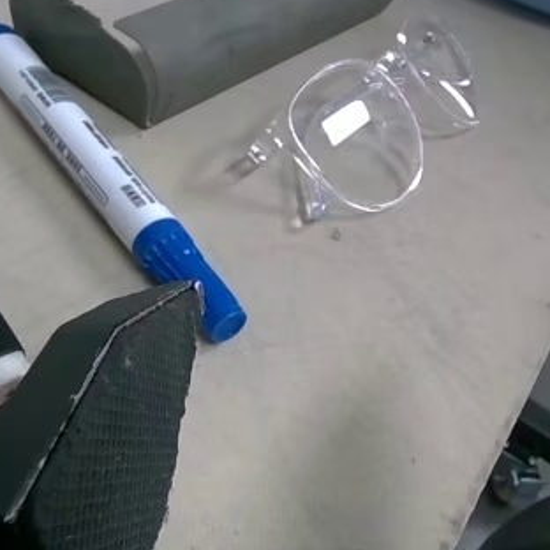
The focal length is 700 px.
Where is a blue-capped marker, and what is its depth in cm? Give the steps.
Location: (147, 228)
Opposite edges: (87, 198), (129, 164)
Size in the image = sqrt((129 - 87)**2 + (198 - 164)**2) = 54 px
True size ~ 1.1 cm
Depth = focal length * true size / size in the image = 700 * 1.1 / 54 = 14.3 cm
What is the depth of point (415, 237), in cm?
17.1
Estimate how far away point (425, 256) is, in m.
0.167
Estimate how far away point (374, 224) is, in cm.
17.0
